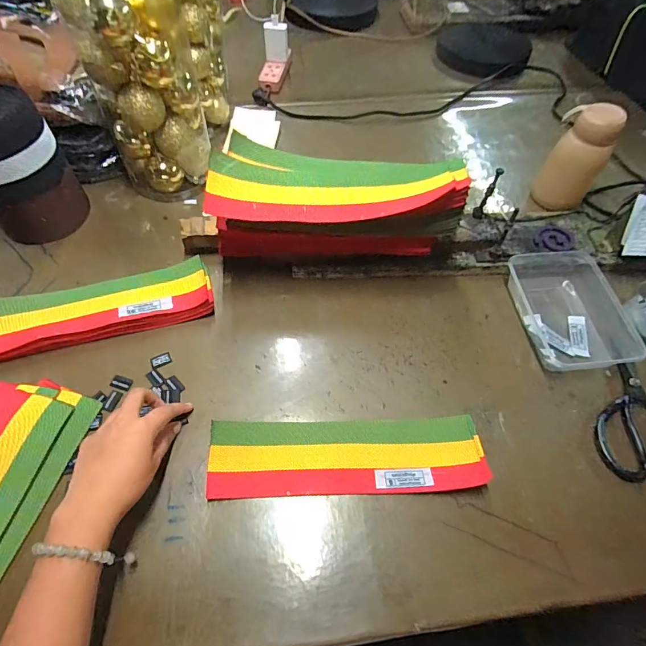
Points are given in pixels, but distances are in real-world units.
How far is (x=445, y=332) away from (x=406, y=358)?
0.07 meters

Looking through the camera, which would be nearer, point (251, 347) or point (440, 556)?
point (440, 556)

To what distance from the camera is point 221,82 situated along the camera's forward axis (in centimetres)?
71.4

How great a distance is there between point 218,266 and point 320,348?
0.20m

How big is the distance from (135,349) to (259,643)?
13.54 inches

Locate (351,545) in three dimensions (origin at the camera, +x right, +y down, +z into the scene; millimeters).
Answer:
(28, 220, 372)

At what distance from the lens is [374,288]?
1.847 ft

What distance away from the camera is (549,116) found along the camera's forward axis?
838 millimetres

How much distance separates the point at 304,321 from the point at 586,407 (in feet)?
1.16

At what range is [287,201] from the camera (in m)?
0.46

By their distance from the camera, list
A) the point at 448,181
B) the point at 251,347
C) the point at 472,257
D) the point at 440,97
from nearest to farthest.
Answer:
the point at 448,181 < the point at 251,347 < the point at 472,257 < the point at 440,97

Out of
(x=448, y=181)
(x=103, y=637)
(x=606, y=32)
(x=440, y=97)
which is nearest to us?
(x=103, y=637)

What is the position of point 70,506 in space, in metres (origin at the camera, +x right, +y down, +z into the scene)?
(-0.207, 0.151, 0.310)

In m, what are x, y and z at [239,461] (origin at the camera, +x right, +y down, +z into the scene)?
(-0.088, 0.148, 0.405)

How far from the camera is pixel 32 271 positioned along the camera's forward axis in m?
0.55

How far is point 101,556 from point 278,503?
0.522 ft

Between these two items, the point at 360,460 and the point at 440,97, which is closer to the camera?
the point at 360,460

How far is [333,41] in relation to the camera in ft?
3.20

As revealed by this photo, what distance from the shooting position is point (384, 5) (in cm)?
111.8

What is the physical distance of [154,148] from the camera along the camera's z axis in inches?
23.74

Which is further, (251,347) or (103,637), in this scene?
(251,347)

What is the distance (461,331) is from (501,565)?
272 millimetres

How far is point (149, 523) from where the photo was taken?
37.9cm
